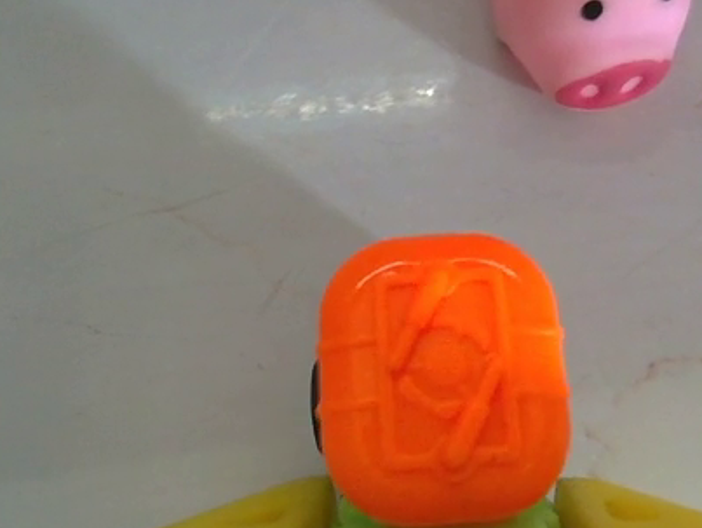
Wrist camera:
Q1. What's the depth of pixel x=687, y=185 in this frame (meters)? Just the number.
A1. 0.102

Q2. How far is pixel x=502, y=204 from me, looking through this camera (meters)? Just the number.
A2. 0.105

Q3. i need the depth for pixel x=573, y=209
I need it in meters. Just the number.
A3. 0.104

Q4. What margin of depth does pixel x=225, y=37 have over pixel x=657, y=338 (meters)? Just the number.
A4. 0.024

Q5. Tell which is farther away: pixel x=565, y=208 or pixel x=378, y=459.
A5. pixel x=565, y=208

